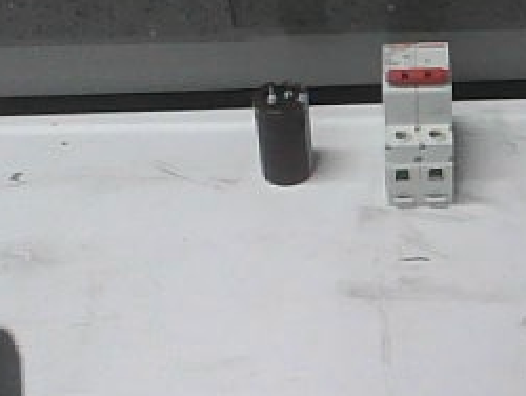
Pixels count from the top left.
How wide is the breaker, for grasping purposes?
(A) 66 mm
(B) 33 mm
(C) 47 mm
B
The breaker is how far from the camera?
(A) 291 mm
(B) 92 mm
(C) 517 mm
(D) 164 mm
C
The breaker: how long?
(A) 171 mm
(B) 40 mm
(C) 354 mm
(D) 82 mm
D
